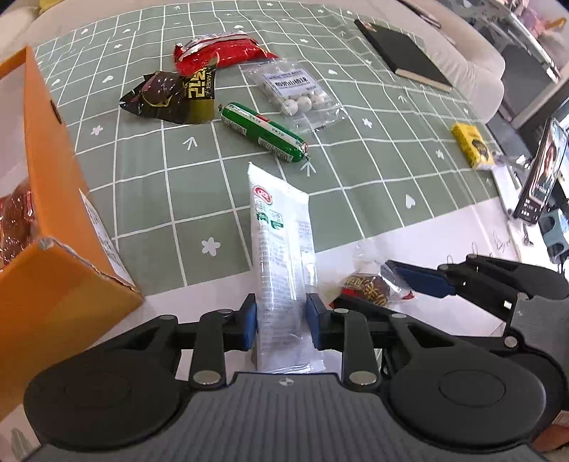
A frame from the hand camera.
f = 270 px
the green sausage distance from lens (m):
0.21
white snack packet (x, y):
(279, 249)
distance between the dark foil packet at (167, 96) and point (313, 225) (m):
0.17
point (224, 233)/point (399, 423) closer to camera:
point (399, 423)
